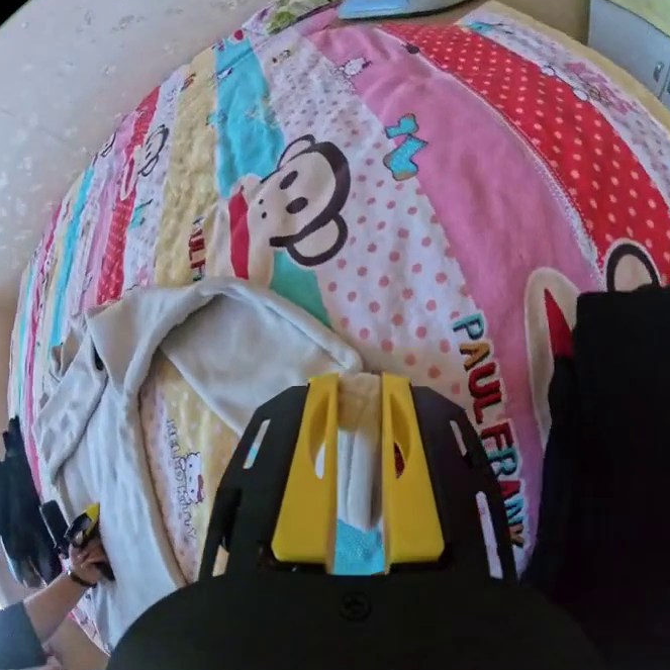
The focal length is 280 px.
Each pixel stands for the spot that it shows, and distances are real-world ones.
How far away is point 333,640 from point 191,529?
0.966 ft

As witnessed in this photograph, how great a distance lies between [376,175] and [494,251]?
0.119 meters

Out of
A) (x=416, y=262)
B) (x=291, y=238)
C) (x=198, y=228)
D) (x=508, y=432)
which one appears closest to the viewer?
(x=508, y=432)

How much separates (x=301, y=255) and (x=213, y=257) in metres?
0.112

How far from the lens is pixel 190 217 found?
0.326 m

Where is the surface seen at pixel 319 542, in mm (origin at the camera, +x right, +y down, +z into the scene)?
(-4, 47, 53)

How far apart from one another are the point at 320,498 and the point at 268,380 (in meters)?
0.156

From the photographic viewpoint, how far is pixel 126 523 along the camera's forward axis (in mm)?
272

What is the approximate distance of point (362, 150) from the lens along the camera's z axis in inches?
9.42

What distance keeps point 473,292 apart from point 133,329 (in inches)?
13.83

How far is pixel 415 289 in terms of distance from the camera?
0.191 meters

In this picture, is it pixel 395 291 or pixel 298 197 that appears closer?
pixel 395 291

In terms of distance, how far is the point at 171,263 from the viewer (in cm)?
31.4

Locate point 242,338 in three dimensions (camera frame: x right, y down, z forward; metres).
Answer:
(-0.079, 0.001, 0.235)

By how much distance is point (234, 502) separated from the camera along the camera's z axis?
0.065m

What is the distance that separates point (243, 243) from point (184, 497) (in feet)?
0.882

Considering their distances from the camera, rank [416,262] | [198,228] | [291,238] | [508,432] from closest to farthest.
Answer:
[508,432] < [416,262] < [291,238] < [198,228]

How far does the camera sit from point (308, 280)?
0.748ft

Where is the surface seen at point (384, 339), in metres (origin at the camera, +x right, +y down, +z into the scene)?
(0.034, 0.002, 0.192)

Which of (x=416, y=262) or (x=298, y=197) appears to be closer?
(x=416, y=262)

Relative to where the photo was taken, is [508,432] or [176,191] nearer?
[508,432]

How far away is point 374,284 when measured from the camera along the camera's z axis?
203 mm

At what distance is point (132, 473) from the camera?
0.900 ft
